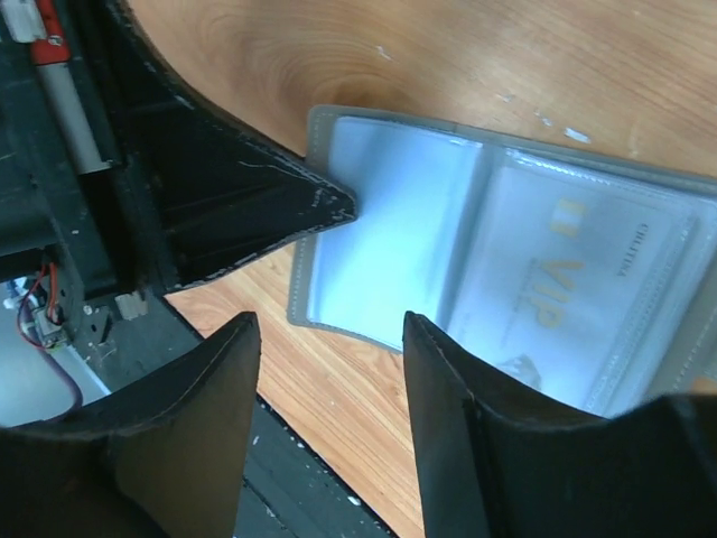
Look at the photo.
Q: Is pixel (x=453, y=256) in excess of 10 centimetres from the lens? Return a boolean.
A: true
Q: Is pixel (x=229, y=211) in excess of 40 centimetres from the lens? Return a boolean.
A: false
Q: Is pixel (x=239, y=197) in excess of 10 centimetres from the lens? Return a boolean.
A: true
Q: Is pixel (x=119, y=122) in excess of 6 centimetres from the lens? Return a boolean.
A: true
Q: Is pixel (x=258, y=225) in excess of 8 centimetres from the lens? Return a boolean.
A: true
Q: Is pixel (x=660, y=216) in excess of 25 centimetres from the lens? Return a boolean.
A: false
